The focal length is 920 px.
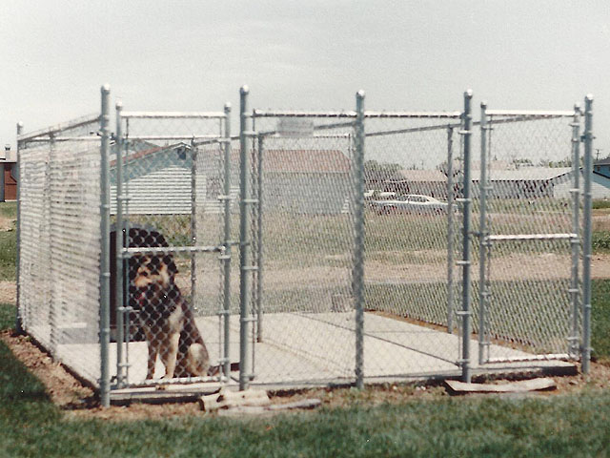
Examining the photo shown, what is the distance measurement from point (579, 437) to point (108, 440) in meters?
3.33

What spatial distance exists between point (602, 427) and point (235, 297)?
7.43 meters

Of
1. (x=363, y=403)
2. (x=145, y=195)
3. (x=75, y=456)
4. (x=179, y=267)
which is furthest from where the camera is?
(x=179, y=267)

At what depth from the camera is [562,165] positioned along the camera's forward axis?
9.09 m

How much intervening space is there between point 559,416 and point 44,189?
5747mm

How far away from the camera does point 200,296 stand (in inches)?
409

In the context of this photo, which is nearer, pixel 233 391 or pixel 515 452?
pixel 515 452

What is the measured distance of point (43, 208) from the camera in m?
9.88

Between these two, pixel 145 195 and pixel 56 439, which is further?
pixel 145 195

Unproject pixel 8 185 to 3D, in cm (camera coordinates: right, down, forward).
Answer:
(-2194, -321, 6794)

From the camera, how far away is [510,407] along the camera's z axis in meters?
7.41

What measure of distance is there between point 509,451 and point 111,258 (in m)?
5.29

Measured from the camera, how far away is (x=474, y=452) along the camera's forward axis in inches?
241

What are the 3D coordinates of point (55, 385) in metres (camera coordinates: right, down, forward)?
(-2.30, 1.44, 8.48)

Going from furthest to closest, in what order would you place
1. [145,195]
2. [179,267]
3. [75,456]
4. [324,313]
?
[179,267] → [324,313] → [145,195] → [75,456]

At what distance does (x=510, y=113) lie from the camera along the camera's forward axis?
28.2 feet

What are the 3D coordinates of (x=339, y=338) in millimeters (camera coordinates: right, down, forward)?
(397, 1246, 10492)

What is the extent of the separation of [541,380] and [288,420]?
2.77 meters

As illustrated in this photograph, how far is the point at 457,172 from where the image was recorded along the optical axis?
10.3 m

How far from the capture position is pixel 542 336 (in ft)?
34.4

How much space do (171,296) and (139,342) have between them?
2955 millimetres

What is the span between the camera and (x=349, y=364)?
9.06 m

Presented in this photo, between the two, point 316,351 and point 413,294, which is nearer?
point 316,351
